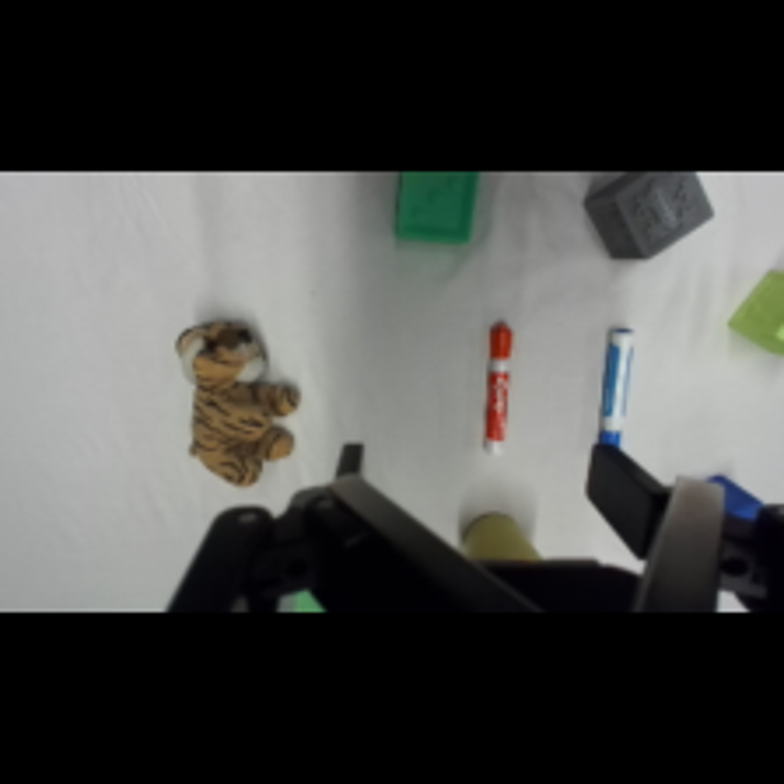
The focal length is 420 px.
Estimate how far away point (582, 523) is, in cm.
46.3
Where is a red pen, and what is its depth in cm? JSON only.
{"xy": [498, 383], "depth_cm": 40.0}
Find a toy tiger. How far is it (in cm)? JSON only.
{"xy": [232, 404], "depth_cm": 35.4}
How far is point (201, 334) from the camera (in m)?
0.34
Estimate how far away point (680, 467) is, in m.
0.44
